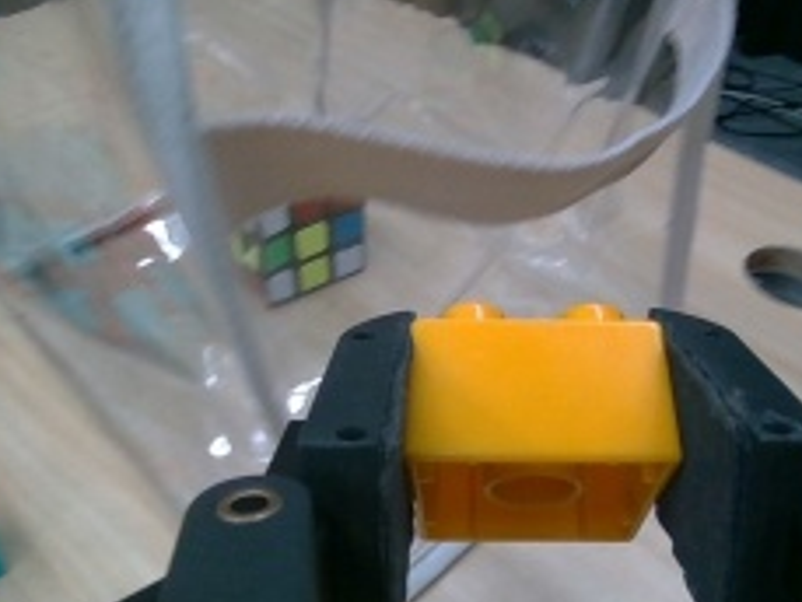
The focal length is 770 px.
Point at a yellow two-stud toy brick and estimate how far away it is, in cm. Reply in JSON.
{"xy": [544, 439], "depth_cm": 9.0}
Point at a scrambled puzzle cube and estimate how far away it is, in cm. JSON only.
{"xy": [302, 246], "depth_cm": 33.0}
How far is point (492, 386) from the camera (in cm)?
9.4
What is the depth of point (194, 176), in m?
0.12
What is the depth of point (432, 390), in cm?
9.4
